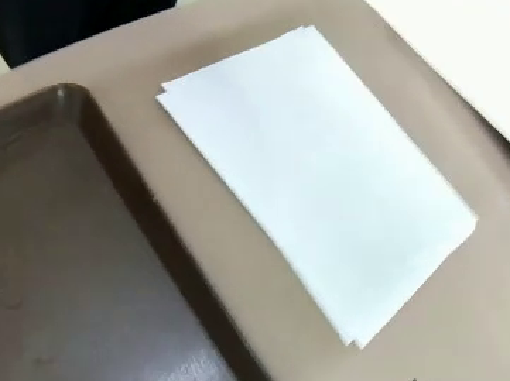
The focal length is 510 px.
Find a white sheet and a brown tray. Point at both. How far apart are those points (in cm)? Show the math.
White sheet: pixel (359, 213), depth ≈ 48.5 cm
Brown tray: pixel (2, 291), depth ≈ 36.3 cm
Offset across the image ≈ 30.5 cm
Depth offset = 48.5 - 36.3 = 12.2 cm
Straight-line distance = √(offset across the image² + depth offset²) = √(30.5² + 12.2²) = 32.8 cm
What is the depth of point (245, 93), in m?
0.494
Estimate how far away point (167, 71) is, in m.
0.478
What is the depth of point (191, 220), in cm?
43.2
